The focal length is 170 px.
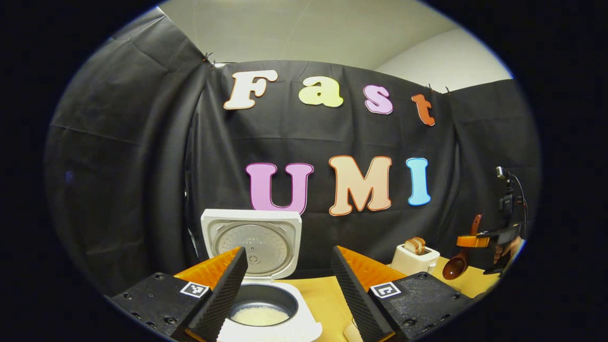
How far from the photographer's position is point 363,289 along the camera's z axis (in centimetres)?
7.2

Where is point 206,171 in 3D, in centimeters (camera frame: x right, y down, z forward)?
(-46.1, -0.2, 70.3)

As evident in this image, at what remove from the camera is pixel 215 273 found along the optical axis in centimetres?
8.7

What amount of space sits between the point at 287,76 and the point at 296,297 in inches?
44.98

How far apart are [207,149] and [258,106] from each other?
37.2 centimetres

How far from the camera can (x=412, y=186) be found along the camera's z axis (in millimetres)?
773

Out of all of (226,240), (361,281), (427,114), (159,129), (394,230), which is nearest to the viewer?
(361,281)

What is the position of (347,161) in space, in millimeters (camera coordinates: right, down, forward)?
(206, -51, 767)

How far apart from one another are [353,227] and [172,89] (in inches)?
44.34

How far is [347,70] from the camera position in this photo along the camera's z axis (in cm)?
86.3

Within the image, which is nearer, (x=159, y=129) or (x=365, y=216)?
(x=159, y=129)

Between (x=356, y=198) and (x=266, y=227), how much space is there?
514 mm

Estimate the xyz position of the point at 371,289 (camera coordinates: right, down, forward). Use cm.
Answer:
(4.0, 7.5, 6.8)

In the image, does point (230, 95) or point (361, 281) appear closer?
point (361, 281)

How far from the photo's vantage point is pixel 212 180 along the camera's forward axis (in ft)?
2.35

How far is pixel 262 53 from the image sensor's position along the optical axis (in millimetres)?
1146

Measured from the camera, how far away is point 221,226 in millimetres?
343

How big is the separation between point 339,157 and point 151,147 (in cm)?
81.1

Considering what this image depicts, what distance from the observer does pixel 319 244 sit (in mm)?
722

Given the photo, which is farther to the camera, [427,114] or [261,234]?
[427,114]

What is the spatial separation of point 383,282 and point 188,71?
3.518ft

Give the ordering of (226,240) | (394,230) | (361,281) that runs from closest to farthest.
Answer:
(361,281)
(226,240)
(394,230)

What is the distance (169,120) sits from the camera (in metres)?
0.54
